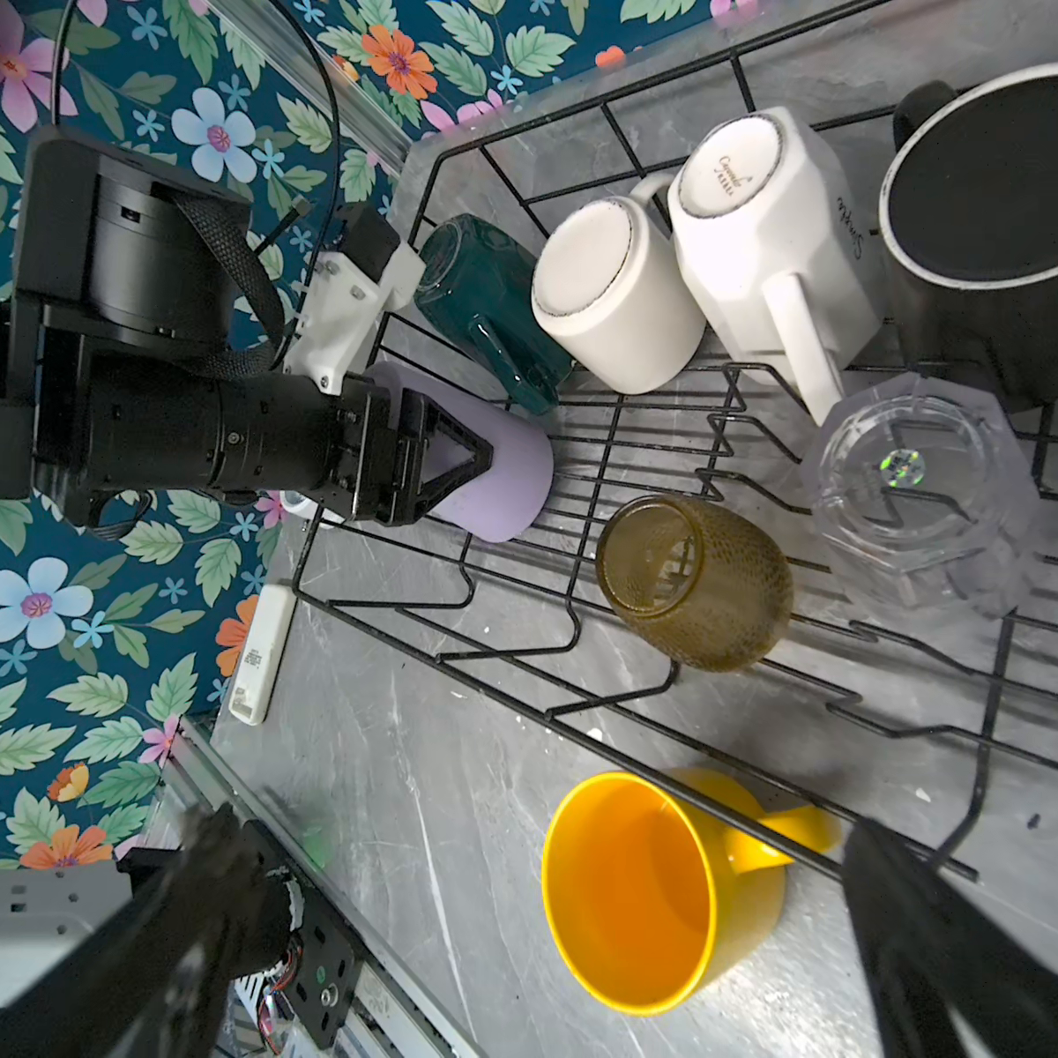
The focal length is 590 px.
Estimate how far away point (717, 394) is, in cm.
38.4
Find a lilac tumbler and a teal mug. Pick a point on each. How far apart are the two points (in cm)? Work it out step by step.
Lilac tumbler: at (517, 486), depth ≈ 39.6 cm
Teal mug: at (481, 294), depth ≈ 37.5 cm
Gap across the image ≈ 11.5 cm
Depth gap = 39.6 − 37.5 = 2.1 cm
Straight-line distance = √(gap across the image² + depth gap²) = √(11.5² + 2.1²) = 11.7 cm
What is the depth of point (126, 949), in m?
0.06
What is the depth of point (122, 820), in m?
0.68
